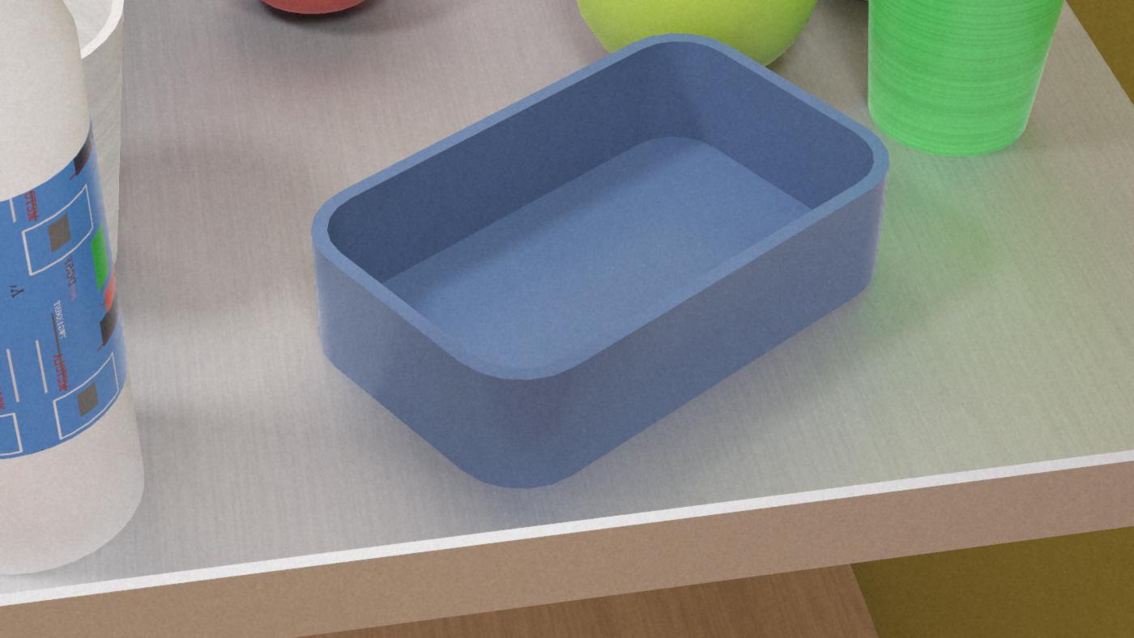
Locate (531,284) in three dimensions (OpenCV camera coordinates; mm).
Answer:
(-10, -10, 649)

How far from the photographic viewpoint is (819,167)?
666 mm

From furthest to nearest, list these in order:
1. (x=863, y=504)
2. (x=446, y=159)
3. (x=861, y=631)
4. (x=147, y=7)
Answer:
1. (x=861, y=631)
2. (x=147, y=7)
3. (x=446, y=159)
4. (x=863, y=504)

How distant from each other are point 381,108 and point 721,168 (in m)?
0.111

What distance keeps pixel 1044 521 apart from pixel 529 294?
0.514ft

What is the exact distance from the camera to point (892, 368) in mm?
629

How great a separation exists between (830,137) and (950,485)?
11.6 centimetres

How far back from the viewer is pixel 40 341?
523 millimetres

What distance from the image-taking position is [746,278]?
1.987ft

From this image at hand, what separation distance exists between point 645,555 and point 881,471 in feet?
0.218

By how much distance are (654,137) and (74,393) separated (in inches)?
9.09

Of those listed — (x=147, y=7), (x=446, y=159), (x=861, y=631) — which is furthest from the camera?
(x=861, y=631)

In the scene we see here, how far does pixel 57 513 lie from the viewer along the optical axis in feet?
1.828

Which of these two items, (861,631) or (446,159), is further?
(861,631)

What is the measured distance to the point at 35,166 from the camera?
0.495 m

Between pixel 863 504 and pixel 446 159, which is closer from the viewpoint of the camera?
pixel 863 504

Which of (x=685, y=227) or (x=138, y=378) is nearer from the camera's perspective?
(x=138, y=378)

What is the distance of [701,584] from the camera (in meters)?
1.728

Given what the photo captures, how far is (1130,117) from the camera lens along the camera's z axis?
0.721m

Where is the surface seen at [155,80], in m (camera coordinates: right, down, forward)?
(-0.132, -0.077, 0.729)

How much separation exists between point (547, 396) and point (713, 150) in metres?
0.154

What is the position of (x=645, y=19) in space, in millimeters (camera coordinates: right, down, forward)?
(24, -91, 690)

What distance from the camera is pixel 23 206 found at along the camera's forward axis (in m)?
0.498
